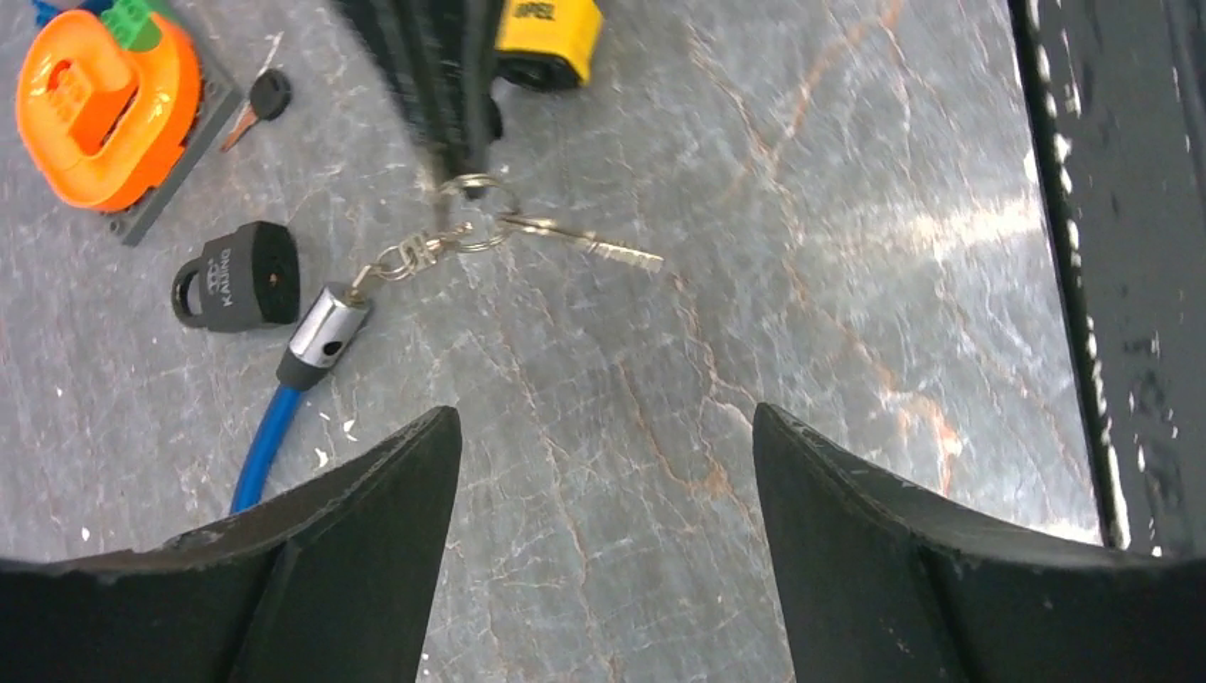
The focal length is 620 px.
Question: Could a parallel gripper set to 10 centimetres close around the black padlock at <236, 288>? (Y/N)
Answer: Y

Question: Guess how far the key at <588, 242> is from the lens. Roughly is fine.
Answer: Around 29 centimetres

